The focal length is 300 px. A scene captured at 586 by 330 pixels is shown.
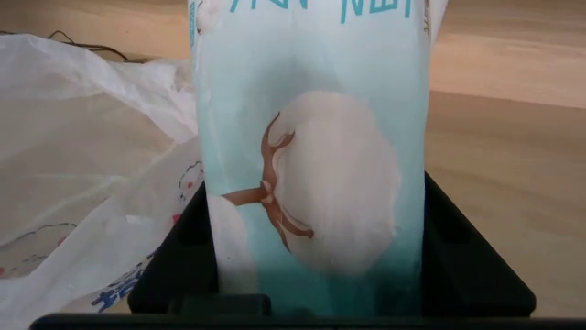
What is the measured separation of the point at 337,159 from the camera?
0.079m

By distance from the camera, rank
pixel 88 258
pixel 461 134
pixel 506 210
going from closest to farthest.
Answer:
pixel 88 258 < pixel 506 210 < pixel 461 134

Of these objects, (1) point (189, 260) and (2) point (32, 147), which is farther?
(2) point (32, 147)

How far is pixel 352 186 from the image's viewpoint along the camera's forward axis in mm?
79

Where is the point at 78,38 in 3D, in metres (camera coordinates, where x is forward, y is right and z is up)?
(0.648, -0.468, 0.271)

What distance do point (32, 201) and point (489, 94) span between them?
61.6 centimetres

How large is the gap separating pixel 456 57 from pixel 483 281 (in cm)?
48.9

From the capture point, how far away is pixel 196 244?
0.083 meters

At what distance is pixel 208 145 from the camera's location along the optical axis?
0.082 metres

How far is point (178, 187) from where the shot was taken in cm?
22.5

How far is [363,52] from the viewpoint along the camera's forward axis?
0.253ft

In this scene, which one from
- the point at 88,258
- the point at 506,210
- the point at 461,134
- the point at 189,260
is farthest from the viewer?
the point at 461,134

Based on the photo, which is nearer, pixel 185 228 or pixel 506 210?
pixel 185 228

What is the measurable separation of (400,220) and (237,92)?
0.056 m

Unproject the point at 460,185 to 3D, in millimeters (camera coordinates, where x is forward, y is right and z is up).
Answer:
(309, 175, -24)

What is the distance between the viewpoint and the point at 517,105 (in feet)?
1.514

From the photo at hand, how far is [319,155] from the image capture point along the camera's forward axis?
3.13 inches

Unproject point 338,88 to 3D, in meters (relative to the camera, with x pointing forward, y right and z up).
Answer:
(0.080, 0.012, 0.020)

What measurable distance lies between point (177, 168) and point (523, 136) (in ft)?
1.403

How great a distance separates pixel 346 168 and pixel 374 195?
0.010 m

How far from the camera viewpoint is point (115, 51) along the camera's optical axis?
629 mm

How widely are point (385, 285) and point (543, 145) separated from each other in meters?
0.419

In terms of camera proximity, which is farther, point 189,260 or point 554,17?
point 554,17
